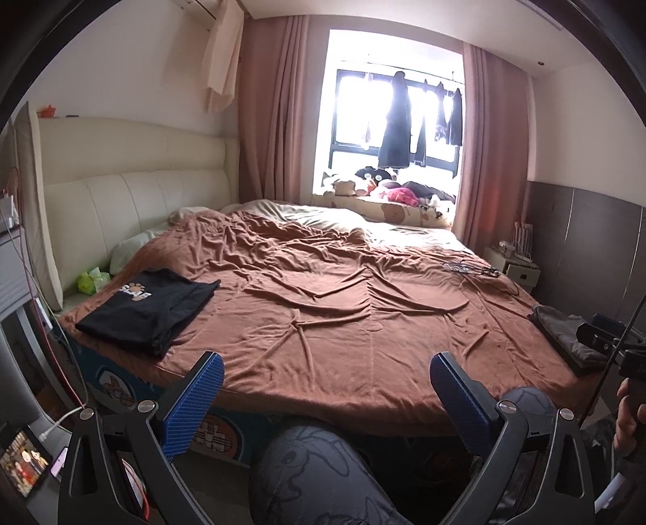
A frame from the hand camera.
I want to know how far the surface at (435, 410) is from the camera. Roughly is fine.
Looks like 0.36 metres.
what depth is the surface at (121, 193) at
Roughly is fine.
Depth: 0.72 metres.
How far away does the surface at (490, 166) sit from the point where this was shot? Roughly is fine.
1.52 metres.
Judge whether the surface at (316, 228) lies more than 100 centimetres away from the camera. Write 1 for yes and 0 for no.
1
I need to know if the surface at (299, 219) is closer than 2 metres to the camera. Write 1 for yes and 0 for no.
1
